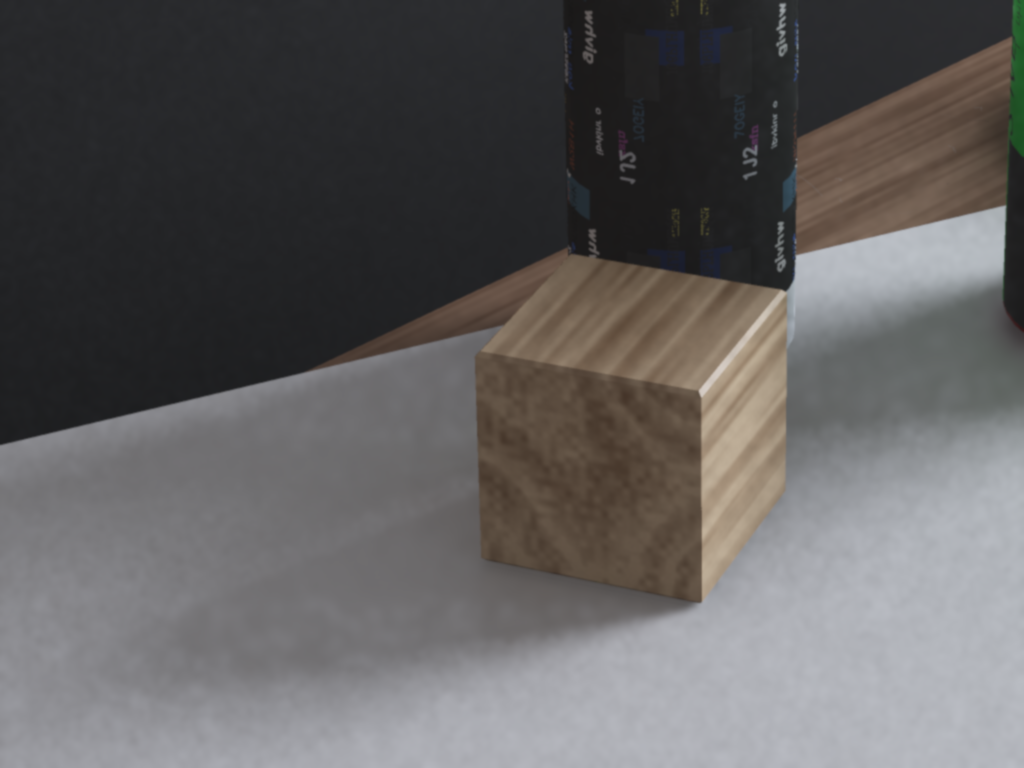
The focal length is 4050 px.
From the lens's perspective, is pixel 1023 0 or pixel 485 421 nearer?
pixel 485 421

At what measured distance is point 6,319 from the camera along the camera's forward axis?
51.46 inches

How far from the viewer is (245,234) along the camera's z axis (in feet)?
4.509

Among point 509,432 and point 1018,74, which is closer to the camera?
point 509,432

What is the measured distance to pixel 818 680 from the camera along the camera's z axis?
31.45 inches

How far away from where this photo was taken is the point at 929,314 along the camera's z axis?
936 mm

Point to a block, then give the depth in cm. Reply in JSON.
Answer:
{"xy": [632, 426], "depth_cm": 81.2}

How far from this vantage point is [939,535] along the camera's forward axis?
33.36 inches

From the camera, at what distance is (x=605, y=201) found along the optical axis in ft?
2.939

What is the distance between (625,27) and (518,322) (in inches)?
3.16

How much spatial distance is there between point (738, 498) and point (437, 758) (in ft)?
0.316

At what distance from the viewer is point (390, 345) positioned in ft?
3.054

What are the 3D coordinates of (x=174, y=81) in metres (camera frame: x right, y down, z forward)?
(-0.111, -0.099, 1.327)

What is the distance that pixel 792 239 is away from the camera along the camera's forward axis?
2.996 ft

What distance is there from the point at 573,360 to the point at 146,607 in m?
0.102

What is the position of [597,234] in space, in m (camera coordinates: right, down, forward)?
(0.019, -0.033, 0.902)

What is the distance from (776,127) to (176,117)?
47.4 cm
